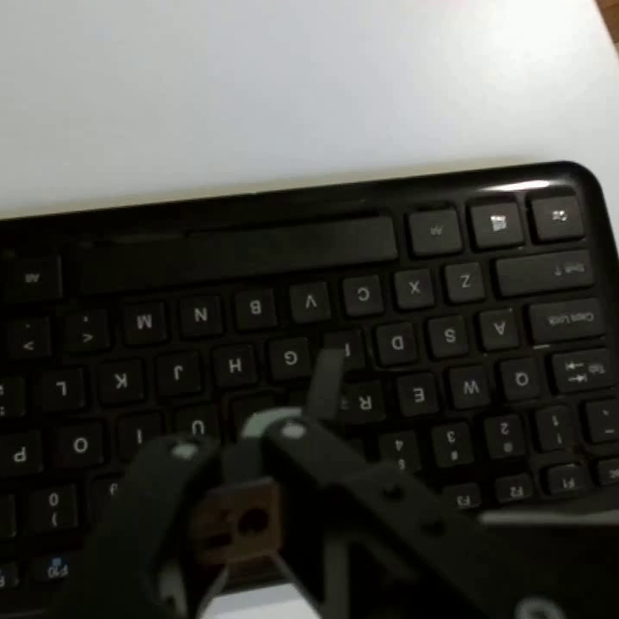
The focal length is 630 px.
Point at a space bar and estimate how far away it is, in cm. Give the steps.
Location: (213, 256)
Opposite edges: (76, 272), (395, 235)
Size in pixels = √((395 - 76)² + (272 - 235)²) = 321 px
True size ≈ 11.2 cm
Distance from the camera = focal length × true size / size in pixels = 630 × 11.2 / 321 = 22.0 cm
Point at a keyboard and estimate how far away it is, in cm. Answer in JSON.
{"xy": [49, 338], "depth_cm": 21.2}
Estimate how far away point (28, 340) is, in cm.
21.1
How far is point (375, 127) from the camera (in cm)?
25.2
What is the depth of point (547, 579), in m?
0.074
